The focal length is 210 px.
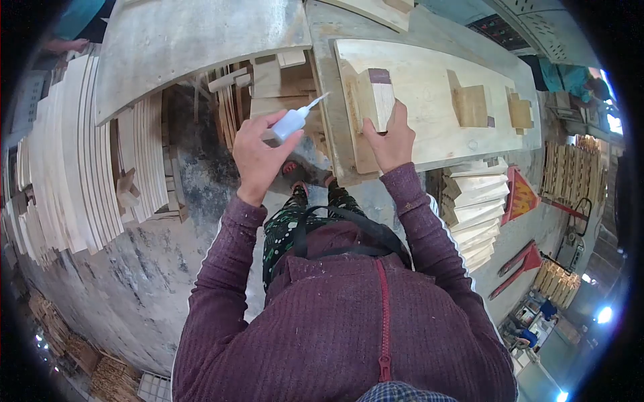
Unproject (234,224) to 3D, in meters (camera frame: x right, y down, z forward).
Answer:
(-0.122, 0.032, 0.293)

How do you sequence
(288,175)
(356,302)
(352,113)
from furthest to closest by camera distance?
1. (288,175)
2. (352,113)
3. (356,302)

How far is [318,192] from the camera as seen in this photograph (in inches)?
49.96

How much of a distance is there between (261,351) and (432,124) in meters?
0.537

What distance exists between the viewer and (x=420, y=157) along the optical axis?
1.425 feet

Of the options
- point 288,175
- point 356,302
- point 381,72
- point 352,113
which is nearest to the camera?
point 356,302

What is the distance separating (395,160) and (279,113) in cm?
19.4

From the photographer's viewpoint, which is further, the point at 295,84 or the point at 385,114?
the point at 295,84

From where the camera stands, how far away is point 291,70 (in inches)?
21.05

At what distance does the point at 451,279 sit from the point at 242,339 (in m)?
0.309

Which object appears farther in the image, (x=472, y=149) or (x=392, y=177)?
(x=472, y=149)

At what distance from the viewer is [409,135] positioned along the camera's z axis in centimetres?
29.3

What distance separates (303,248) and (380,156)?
7.65 inches

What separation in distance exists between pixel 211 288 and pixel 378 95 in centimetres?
40.0

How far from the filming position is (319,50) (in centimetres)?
34.5

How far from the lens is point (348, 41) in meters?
0.323

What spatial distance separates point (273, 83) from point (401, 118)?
40.7 centimetres

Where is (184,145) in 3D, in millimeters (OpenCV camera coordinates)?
(-822, -357, 1066)

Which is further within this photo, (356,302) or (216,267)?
(216,267)

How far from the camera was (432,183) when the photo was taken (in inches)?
53.33

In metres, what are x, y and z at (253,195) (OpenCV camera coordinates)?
(-0.094, -0.012, 0.304)

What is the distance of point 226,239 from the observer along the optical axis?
0.980 feet

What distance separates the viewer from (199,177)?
44.48 inches
